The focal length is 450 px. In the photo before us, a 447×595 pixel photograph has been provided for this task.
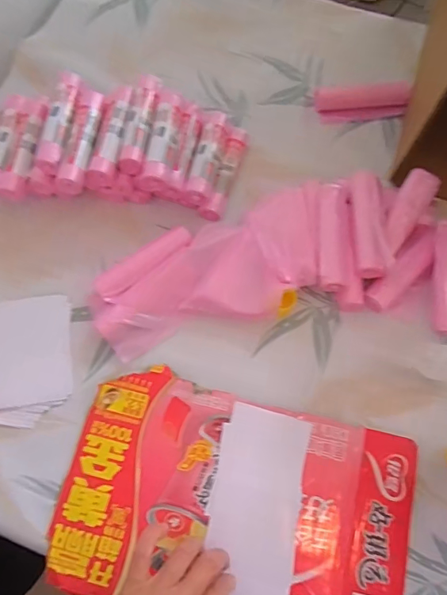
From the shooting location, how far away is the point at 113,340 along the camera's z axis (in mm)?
467

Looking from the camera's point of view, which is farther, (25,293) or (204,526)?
(25,293)

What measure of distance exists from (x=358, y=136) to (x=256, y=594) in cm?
51.6

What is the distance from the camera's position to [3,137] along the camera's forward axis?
509 millimetres

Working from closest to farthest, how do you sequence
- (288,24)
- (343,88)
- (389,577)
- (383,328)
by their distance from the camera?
(389,577), (383,328), (343,88), (288,24)

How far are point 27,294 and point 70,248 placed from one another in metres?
0.067

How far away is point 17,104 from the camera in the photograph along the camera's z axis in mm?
520

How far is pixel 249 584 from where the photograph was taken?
402 millimetres

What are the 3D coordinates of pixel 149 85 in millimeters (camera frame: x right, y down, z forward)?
(-83, -239, 508)

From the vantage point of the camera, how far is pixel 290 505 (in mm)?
424

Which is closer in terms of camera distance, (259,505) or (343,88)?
(259,505)

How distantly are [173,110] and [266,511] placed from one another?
427 millimetres

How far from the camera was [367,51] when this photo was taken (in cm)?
61.3

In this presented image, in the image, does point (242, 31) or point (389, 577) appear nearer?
point (389, 577)

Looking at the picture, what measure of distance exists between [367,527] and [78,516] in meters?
0.266

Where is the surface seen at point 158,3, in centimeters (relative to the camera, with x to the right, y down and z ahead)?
(-9.2, -41.6, 64.0)

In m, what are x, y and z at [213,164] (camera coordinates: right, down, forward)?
(-0.011, -0.151, 0.514)

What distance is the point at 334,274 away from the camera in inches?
18.62

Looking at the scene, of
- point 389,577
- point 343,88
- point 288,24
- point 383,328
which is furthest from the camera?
point 288,24

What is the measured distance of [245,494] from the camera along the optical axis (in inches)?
16.84

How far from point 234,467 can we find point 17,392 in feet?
0.752

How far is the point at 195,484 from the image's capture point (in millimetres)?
428

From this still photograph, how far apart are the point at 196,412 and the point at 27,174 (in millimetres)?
313
